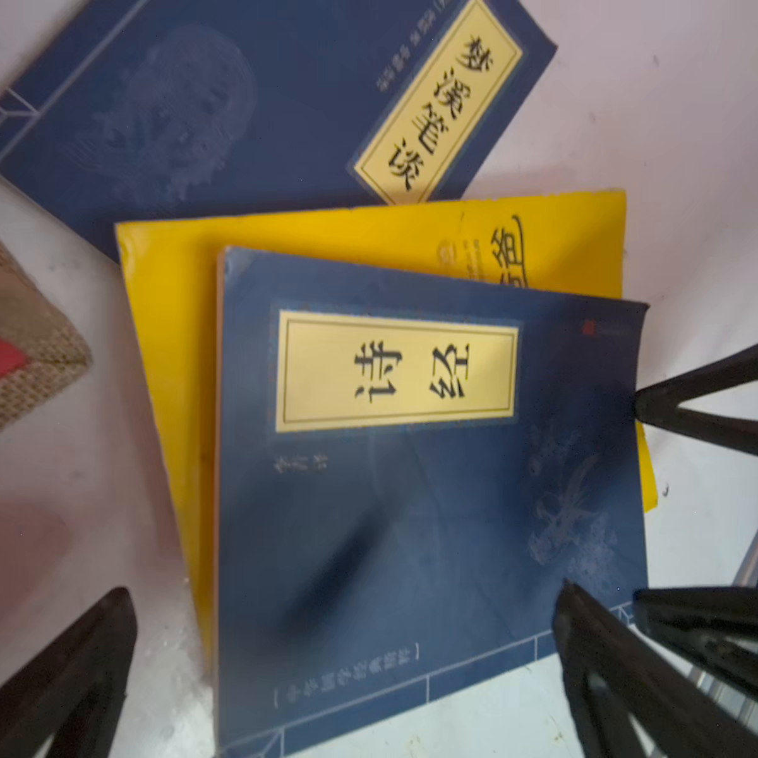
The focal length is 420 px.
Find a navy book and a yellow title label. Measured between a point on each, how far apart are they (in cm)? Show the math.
Navy book: at (428, 477), depth ≈ 14.0 cm
Yellow title label: at (365, 372), depth ≈ 12.8 cm
Gap in the image plane ≈ 3.9 cm
Depth gap = 14.0 − 12.8 = 1.2 cm
Straight-line distance = √(gap in the image plane² + depth gap²) = √(3.9² + 1.2²) = 4.1 cm
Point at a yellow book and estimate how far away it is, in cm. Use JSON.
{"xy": [546, 243], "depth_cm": 17.3}
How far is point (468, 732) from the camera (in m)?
0.170
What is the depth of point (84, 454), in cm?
12.6
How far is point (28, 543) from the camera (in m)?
0.119
